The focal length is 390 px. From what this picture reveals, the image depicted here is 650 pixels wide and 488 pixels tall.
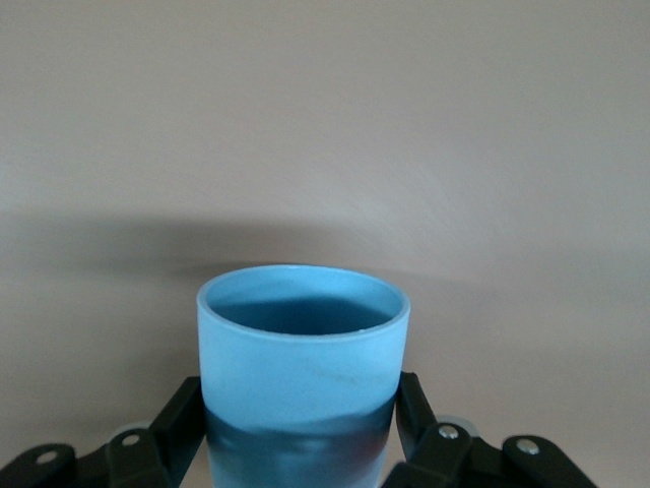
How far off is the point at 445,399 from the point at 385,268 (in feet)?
0.262

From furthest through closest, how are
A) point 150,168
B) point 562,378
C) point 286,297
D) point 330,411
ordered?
1. point 562,378
2. point 150,168
3. point 286,297
4. point 330,411

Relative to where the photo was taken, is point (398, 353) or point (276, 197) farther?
point (276, 197)

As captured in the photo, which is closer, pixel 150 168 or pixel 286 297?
pixel 286 297

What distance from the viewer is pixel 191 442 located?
135 mm

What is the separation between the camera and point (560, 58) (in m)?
0.210

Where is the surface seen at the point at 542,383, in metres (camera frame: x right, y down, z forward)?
(0.121, 0.077, 0.218)

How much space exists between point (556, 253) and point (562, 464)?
0.483 ft

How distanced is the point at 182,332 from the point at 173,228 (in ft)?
0.179

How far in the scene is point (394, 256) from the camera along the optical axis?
0.209 m

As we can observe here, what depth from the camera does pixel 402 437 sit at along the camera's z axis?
14.1cm

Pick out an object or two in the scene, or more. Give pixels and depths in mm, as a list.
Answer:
- cup (302, 371): 117 mm

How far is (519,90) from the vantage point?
20.9cm

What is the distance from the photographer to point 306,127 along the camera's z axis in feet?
0.666

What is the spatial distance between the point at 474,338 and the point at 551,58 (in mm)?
157

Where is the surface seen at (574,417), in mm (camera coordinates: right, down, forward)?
(140, 97, 221)

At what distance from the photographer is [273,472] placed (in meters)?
0.125

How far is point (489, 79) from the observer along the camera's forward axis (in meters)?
0.208
